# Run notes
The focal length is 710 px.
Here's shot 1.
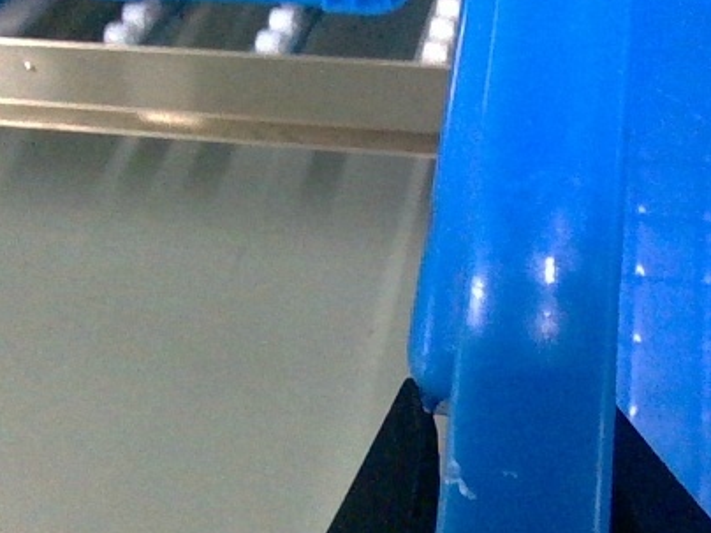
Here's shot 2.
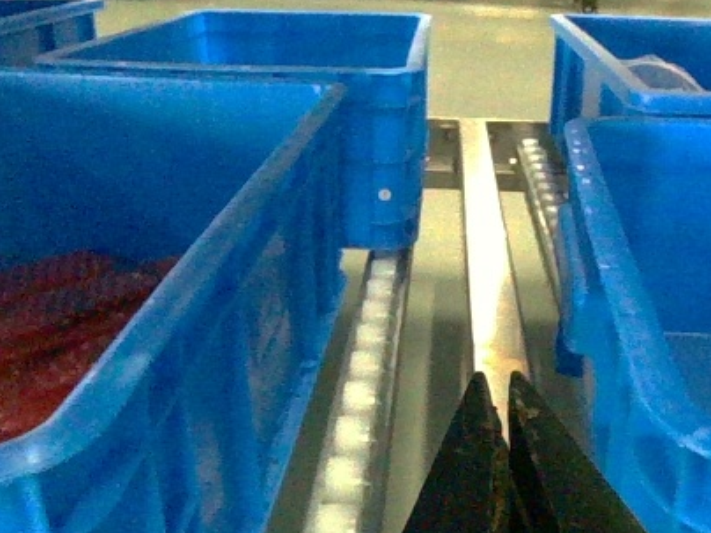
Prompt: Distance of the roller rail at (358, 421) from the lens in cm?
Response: 44.4 cm

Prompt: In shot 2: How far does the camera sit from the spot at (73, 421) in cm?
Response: 17.8 cm

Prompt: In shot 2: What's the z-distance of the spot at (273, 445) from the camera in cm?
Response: 39.7 cm

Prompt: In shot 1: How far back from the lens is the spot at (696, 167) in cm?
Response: 22.8 cm

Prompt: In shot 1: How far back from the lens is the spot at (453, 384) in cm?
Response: 6.8 cm

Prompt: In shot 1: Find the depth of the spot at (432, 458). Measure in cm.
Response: 7.3 cm

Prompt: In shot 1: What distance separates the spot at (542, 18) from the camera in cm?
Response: 7.2 cm

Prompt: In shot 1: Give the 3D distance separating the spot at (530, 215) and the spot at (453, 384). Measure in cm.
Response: 1.8 cm

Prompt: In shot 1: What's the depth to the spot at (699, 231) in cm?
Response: 22.5 cm

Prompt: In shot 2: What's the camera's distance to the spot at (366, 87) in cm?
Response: 56.1 cm

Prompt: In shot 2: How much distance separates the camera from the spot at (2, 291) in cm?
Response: 52.4 cm

